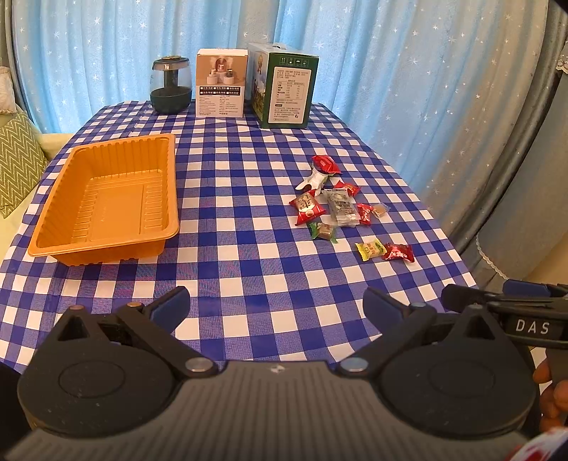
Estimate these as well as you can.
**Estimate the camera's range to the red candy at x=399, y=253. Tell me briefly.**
The red candy at x=399, y=253 has a depth from the camera of 0.381 meters.

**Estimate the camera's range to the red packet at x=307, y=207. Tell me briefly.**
The red packet at x=307, y=207 has a depth from the camera of 0.407 meters.

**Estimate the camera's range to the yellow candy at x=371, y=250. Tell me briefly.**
The yellow candy at x=371, y=250 has a depth from the camera of 0.384 meters.

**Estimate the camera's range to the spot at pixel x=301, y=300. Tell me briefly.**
The spot at pixel x=301, y=300 has a depth from the camera of 0.321 meters.

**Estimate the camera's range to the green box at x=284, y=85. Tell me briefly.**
The green box at x=284, y=85 has a depth from the camera of 0.585 meters.

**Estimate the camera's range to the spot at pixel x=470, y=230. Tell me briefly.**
The spot at pixel x=470, y=230 has a depth from the camera of 1.145 meters.

